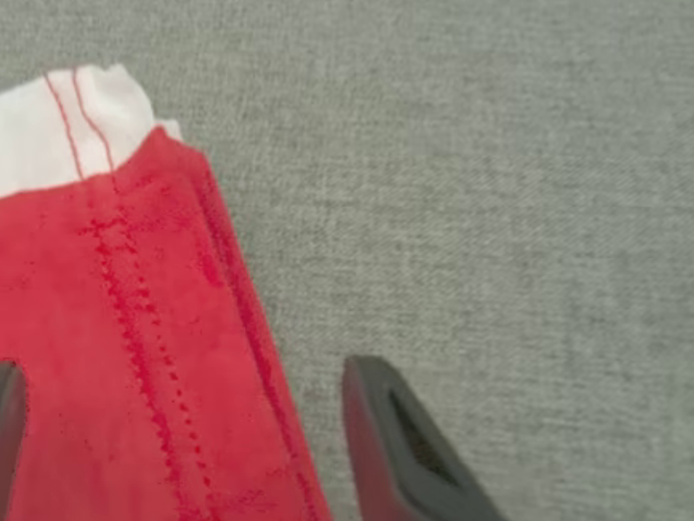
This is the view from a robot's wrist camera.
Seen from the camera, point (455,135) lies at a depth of 0.175 m.
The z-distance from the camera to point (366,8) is 0.199 m.
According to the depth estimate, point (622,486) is 0.135 m from the camera.
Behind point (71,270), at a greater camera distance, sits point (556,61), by 0.057 m.
